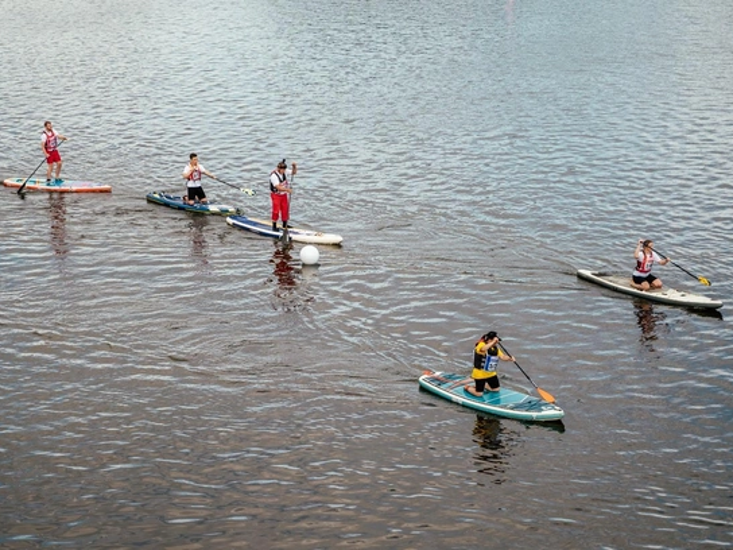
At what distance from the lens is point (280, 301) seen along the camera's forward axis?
3475 centimetres

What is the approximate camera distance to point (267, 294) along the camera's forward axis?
35339 mm

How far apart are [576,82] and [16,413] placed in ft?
184

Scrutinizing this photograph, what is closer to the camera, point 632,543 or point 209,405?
point 632,543

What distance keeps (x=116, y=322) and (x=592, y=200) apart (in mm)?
24308

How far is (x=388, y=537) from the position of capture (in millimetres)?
22641

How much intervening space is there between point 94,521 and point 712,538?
45.8 feet

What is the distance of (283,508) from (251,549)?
1.59 meters

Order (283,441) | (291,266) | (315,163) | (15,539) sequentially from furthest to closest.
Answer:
1. (315,163)
2. (291,266)
3. (283,441)
4. (15,539)

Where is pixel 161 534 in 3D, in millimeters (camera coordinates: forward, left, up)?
(22463, 4583, -5784)

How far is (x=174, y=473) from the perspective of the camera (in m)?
24.7

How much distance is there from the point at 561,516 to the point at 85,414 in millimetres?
12822

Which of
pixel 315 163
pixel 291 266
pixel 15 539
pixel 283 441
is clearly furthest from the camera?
pixel 315 163

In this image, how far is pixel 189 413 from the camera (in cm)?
2731

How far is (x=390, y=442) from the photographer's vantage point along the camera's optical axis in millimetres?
26220

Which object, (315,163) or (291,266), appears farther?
(315,163)

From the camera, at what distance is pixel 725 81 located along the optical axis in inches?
2922

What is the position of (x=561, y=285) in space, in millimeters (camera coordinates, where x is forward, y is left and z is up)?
(36916, -7131, -370)

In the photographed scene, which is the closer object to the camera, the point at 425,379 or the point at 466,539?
the point at 466,539

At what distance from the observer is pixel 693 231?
42.9 metres

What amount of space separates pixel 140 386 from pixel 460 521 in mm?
10504

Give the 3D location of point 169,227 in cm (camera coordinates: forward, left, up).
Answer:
(4221, 827, 200)

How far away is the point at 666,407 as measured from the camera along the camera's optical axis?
92.9 ft
